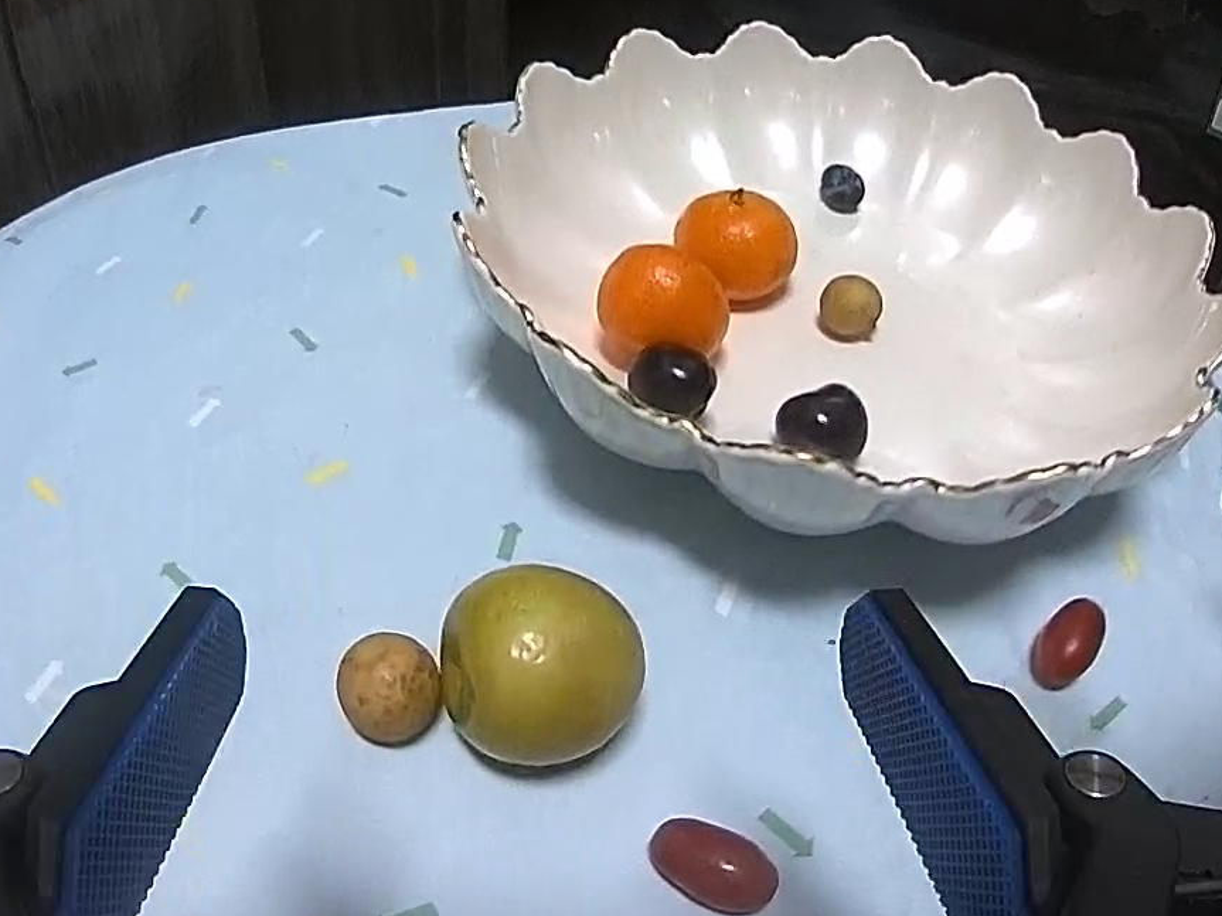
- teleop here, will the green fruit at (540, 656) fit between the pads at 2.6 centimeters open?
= No.
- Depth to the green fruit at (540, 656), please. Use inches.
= 6.9
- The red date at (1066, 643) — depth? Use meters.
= 0.197
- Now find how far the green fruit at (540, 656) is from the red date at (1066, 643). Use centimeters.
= 14.7
